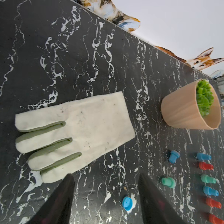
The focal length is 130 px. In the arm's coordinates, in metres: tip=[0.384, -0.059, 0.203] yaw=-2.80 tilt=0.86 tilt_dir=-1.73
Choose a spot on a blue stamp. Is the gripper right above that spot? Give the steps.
Blue stamp: pixel (173, 156)
Spot straight below the gripper: (62, 158)
Error right in the picture ≈ 0.338 m
Error up in the picture ≈ -0.008 m
Picture right, in the arm's axes = (cos(yaw), sin(yaw)) = (cos(-2.80), sin(-2.80)) = (-0.942, -0.335)
Picture up, in the arm's axes = (-sin(yaw), cos(yaw)) = (0.335, -0.942)
Move = error right × picture right + error up × picture up = 0.338 × (-0.942, -0.335) + (-0.008) × (0.335, -0.942) = (-0.321, -0.106) m
Goal = tip + move = (0.384, -0.059) + (-0.321, -0.106) = (0.063, -0.165) m
Distance to move = √((-0.321)² + (-0.106)²) = 0.338 m
Lined up (within 0.02 m)? 0.338 ≥ 0.02, so no
